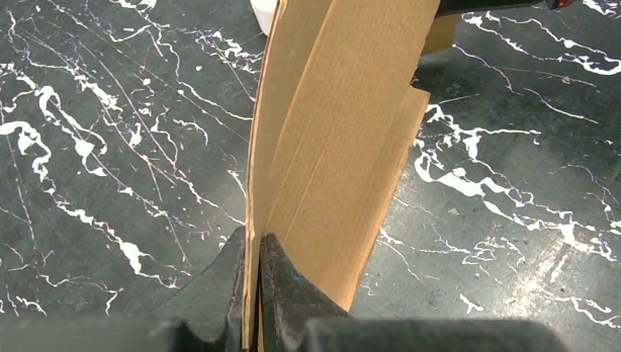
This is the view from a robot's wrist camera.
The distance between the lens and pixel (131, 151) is 14 inches.
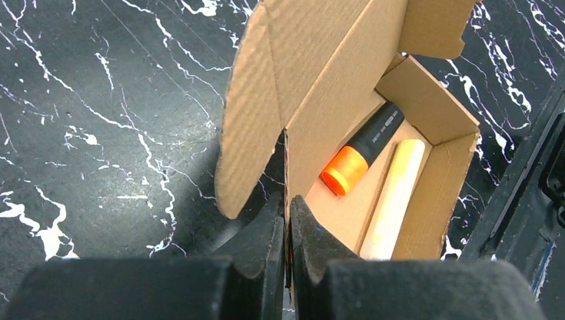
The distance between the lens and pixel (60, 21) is 9 inches.
